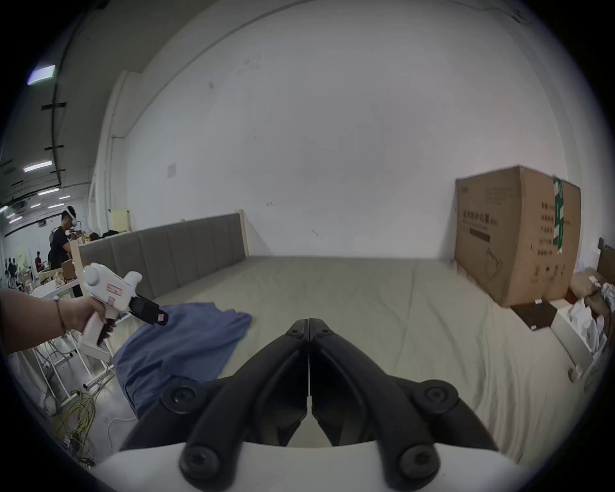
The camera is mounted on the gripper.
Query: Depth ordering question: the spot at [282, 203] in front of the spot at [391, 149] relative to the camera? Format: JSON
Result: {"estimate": false}
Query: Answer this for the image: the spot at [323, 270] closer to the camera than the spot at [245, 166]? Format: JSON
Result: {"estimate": true}
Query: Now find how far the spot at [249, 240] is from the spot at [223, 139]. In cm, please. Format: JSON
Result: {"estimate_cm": 94}
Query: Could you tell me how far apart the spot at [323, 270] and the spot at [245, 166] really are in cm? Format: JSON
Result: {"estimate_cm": 100}
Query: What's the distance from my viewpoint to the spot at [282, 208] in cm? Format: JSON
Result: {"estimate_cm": 126}
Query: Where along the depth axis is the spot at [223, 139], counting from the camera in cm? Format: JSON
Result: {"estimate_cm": 131}
